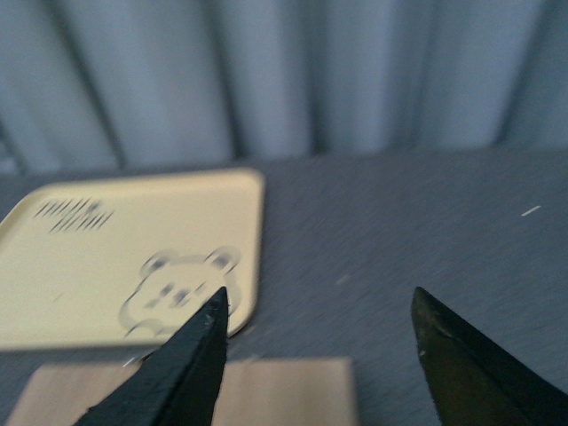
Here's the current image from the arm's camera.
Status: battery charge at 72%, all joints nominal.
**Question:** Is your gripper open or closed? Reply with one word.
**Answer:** Open

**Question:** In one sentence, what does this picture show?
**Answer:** It shows a blurry view of a dark surface holding a cream board with a bear face design and a light brown flat piece, with two dark gripper fingers in front.

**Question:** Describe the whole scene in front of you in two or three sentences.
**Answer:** A cream-coloured board with a bear face outline and some slots in one corner lies on a dark grey surface, with a flat light brown piece nearer to me. Grey-blue curtain-like folds hang across the background. Two dark gripper fingers reach in from the bottom of the view, and the whole picture is somewhat blurry.

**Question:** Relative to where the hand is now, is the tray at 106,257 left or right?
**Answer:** Looks like left.

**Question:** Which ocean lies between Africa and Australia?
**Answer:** The Indian Ocean lies between Africa and Australia.

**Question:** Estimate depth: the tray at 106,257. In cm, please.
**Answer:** Around 37.4 cm.

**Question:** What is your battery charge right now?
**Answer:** My battery charge is at 72%.

